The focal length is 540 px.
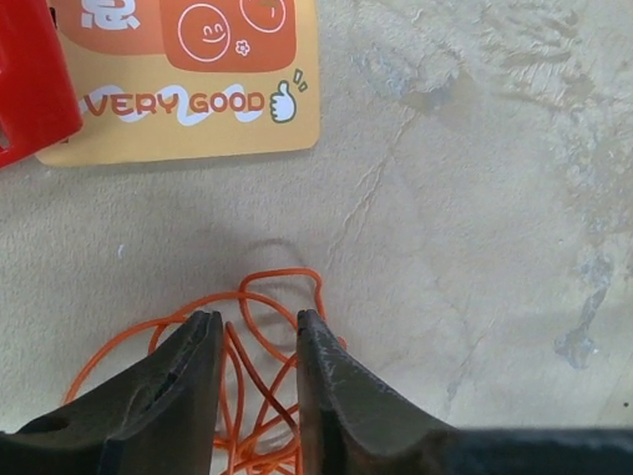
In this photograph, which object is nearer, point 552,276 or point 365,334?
point 365,334

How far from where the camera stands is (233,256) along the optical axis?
16.5cm

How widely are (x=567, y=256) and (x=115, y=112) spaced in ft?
0.694

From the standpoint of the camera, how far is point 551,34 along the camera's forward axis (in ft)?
0.723

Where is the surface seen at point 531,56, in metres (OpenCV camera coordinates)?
(0.085, -0.072, 0.217)

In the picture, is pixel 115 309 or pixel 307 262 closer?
pixel 115 309

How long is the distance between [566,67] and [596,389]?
0.552 ft

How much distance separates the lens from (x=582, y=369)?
10.96 inches

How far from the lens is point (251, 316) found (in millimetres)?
172

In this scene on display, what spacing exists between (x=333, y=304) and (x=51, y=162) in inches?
4.07

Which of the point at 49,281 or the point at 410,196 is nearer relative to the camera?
the point at 49,281

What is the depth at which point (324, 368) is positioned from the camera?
9.9 cm

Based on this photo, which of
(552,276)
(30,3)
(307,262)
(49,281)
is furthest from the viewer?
(552,276)

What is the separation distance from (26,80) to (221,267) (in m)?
0.085

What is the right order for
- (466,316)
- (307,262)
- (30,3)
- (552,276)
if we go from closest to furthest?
(30,3)
(307,262)
(466,316)
(552,276)

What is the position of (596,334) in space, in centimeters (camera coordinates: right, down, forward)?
(14.1, 4.9, 27.9)

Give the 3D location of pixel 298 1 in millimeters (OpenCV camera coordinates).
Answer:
(-5, -66, 150)

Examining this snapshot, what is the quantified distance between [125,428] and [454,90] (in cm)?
17.0

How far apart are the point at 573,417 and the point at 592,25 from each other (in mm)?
190

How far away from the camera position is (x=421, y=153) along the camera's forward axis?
0.645 feet

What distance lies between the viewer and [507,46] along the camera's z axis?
0.209 m

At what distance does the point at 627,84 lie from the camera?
0.831ft

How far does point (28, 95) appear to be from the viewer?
0.091 metres
